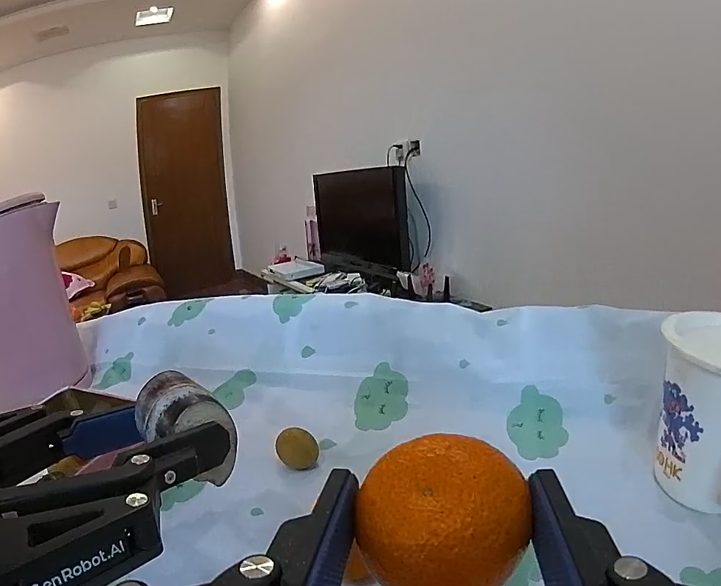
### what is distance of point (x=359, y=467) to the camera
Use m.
0.272 m.

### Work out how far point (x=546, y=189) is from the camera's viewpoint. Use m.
1.313 m.

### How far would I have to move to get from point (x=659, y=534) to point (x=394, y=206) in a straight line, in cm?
170.6 cm.

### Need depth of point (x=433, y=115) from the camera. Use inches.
66.8 in.

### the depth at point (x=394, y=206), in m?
1.809 m.

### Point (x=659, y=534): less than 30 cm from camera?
Yep.

